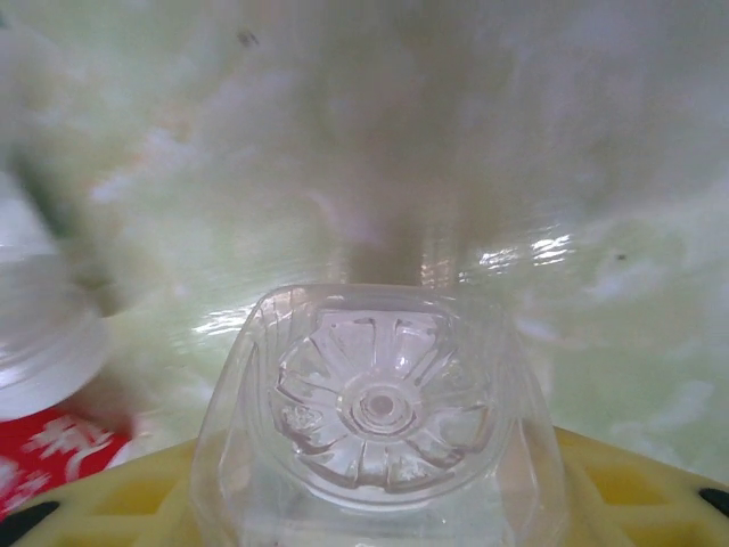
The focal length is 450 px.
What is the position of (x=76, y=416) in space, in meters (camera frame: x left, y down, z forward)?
(0.113, 0.055, 0.170)

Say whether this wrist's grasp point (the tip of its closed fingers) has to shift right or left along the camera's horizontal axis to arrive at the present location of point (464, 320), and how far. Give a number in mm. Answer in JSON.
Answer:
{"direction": "right", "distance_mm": 28}

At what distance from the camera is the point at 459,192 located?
120 mm

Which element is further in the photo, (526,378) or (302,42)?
(526,378)

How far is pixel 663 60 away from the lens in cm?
10.1

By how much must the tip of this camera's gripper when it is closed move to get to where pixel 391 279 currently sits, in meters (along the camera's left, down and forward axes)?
(-0.005, -0.035, 0.042)

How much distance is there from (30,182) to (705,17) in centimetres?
17.9

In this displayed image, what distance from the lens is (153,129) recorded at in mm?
119

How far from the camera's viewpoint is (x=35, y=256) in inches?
4.92

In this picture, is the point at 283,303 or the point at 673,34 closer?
the point at 673,34

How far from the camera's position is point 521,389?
135 millimetres

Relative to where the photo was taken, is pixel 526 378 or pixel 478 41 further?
pixel 526 378

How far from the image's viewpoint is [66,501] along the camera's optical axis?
6.4cm

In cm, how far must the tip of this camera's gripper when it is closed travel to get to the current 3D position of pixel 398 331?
4.3

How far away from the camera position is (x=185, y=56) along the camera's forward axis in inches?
4.32

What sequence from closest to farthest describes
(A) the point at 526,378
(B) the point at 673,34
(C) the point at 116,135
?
(B) the point at 673,34, (C) the point at 116,135, (A) the point at 526,378

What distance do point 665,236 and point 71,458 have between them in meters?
0.20

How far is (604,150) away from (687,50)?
0.086 ft

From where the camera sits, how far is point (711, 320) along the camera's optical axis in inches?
5.19

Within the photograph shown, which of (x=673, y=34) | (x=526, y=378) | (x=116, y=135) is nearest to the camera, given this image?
(x=673, y=34)

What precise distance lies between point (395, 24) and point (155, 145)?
7.1cm

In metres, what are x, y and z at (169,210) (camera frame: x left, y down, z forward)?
(0.058, -0.019, 0.130)

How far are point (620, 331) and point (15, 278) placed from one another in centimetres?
17.6

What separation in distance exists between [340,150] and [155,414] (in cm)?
12.7

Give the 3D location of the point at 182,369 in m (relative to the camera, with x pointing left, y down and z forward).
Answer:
(0.067, 0.034, 0.159)

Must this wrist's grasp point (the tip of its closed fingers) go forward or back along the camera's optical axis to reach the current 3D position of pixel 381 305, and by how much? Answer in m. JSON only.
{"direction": "forward", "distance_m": 0.042}

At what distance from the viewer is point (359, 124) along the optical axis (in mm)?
114
